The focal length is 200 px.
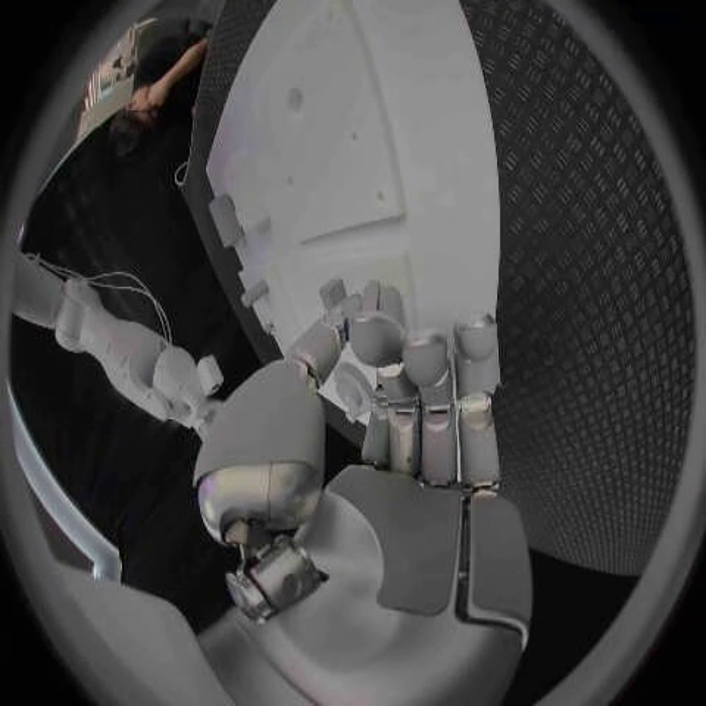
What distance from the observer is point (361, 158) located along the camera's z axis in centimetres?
9.1

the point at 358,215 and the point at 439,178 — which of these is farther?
the point at 358,215

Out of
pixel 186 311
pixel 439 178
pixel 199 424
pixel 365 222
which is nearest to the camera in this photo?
pixel 439 178

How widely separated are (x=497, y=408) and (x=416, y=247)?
0.112 meters

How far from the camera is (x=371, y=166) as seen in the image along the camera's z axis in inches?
3.55

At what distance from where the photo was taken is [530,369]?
9.7cm

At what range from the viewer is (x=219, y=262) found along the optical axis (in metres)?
0.432

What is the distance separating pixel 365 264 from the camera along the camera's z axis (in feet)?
0.426

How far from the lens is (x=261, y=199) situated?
17.1 cm

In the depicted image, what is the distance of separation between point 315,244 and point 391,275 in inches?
3.11

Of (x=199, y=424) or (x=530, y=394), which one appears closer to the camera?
(x=530, y=394)

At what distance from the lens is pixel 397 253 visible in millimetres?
112

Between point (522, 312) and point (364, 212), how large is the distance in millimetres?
103

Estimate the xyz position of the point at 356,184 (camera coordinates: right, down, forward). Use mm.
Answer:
(0, -79, 101)

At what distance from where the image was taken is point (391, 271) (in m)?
0.120

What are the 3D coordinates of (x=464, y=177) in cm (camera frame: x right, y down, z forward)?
(5.1, -6.7, 7.3)

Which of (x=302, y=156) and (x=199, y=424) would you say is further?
(x=199, y=424)

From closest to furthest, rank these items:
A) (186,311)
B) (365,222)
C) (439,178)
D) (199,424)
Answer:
(439,178) → (365,222) → (199,424) → (186,311)

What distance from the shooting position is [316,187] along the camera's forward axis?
0.391 feet

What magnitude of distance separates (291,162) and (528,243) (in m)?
0.160

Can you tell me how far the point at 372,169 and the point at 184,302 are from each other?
0.781 m

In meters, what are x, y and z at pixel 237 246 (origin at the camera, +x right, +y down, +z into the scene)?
(-0.202, -0.146, 0.284)
